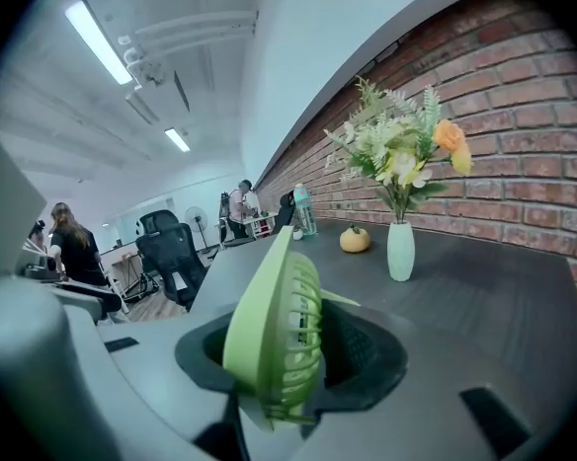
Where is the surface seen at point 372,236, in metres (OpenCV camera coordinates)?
(0.334, 0.025, 0.543)

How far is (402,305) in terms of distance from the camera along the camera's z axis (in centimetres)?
21.2

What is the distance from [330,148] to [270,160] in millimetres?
982

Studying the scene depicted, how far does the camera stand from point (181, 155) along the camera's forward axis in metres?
3.519

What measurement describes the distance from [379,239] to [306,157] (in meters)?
0.887

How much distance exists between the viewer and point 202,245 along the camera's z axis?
4142 mm

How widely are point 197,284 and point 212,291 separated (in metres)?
0.985

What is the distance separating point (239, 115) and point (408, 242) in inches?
156.70

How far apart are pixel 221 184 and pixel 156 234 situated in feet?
12.106

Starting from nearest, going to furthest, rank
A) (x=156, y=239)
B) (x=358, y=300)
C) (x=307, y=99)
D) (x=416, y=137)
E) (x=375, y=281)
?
(x=416, y=137)
(x=358, y=300)
(x=375, y=281)
(x=307, y=99)
(x=156, y=239)

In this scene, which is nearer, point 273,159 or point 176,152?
point 273,159

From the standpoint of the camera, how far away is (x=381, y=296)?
252 mm

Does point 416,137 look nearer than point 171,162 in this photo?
Yes

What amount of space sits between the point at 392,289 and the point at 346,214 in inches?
26.45

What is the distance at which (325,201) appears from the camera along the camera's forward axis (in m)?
1.067

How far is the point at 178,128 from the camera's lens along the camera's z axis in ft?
7.993

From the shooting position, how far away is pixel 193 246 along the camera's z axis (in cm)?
112.9

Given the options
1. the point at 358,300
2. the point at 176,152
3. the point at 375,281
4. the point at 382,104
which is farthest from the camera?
the point at 176,152

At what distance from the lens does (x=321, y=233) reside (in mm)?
769

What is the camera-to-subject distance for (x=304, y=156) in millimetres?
1129

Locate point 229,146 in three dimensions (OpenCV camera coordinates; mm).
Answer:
(-1808, -2555, 4050)

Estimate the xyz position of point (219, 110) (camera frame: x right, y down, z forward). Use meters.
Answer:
(-1.462, -2.524, 2.473)

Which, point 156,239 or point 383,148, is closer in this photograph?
point 383,148
